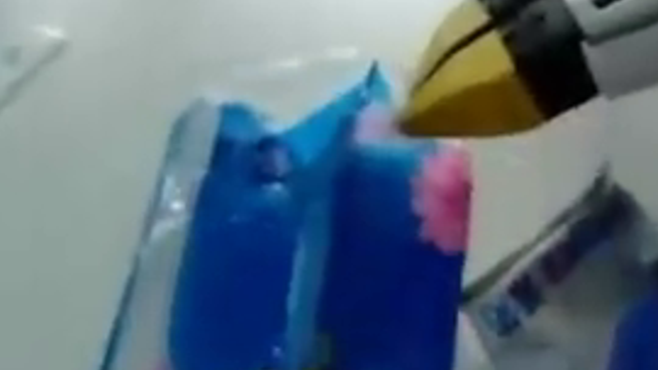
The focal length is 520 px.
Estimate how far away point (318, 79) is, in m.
0.301
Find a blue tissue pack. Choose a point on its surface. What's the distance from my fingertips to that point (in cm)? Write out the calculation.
Where the fingertips would meet: pixel (274, 359), depth ~ 12.4 cm
Blue tissue pack: pixel (303, 239), depth ~ 14.4 cm
Ahead = object depth - fingertip depth = 14.4 - 12.4 = 2.0 cm
Right of the fingertips ~ 0.8 cm
Down from the fingertips ~ -2.8 cm
Total distance = sqrt(ahead**2 + right**2 + down**2) = sqrt(2.0**2 + 0.8**2 + (-2.8)**2) = 3.5 cm
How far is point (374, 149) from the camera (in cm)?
16.1
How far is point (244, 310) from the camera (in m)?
0.139
